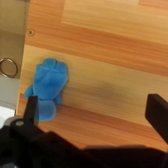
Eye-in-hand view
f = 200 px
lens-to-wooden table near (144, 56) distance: 219mm
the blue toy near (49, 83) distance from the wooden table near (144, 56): 105mm
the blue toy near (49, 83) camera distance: 216mm
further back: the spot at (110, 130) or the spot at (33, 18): the spot at (110, 130)
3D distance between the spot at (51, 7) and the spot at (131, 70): 110mm
